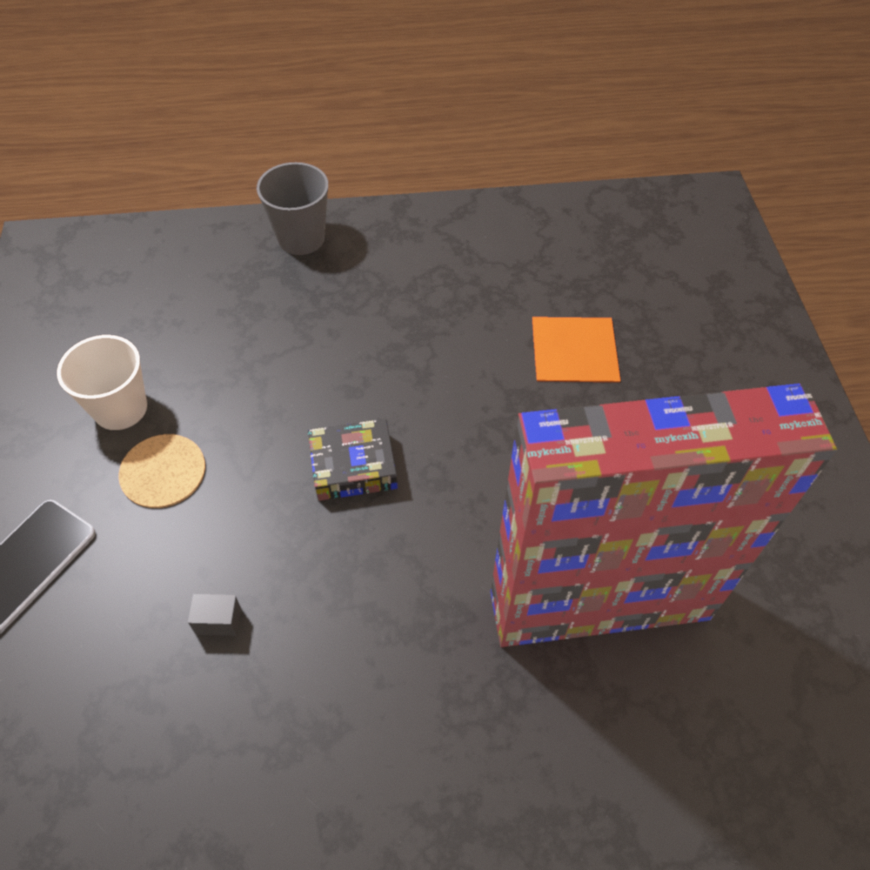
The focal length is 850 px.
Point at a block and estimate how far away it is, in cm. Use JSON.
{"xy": [214, 614], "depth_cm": 78.1}
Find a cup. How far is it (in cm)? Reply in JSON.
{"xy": [295, 192], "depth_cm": 107.9}
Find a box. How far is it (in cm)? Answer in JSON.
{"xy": [352, 459], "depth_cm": 87.6}
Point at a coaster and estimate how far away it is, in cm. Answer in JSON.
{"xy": [162, 471], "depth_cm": 89.7}
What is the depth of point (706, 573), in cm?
71.4
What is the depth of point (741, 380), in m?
0.976
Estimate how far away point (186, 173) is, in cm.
213.1
